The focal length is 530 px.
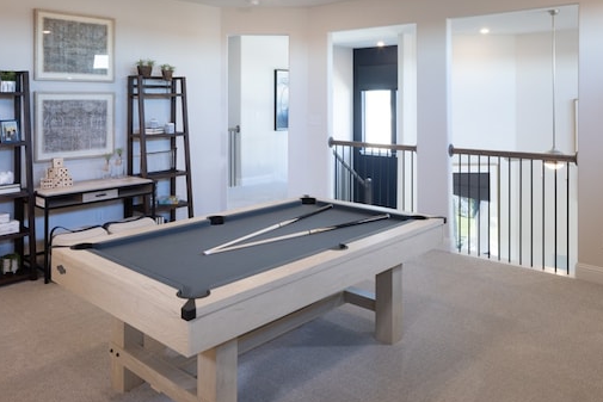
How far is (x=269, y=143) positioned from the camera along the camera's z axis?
9432mm

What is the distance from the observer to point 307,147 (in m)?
6.39

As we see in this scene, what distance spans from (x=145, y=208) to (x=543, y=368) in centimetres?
359

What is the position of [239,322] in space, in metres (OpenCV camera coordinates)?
(-0.23, 0.45, 1.97)

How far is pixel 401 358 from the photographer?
3.07 metres

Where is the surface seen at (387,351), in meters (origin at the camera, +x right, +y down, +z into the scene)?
(0.50, 0.88, 3.16)

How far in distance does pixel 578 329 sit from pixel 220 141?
4185mm

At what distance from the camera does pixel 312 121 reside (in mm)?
6326

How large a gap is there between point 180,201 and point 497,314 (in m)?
3.25

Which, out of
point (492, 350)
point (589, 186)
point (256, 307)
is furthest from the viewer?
point (589, 186)

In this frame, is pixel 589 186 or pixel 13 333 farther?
pixel 589 186

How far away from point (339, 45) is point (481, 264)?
562 cm

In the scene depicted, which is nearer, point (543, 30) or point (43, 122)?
point (43, 122)

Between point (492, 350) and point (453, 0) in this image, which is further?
point (453, 0)

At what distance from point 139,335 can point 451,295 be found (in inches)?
96.2

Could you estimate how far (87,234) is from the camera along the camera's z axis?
3.23 meters

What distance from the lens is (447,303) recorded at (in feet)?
12.9

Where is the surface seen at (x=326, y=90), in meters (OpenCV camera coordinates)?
(0.29, -1.31, 6.19)

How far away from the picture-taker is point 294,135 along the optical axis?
638cm

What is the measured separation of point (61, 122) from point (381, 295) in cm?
334

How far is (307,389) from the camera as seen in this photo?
107 inches

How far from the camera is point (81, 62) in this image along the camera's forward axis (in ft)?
15.8

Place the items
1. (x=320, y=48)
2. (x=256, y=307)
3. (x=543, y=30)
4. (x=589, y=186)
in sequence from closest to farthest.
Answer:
(x=256, y=307)
(x=589, y=186)
(x=320, y=48)
(x=543, y=30)
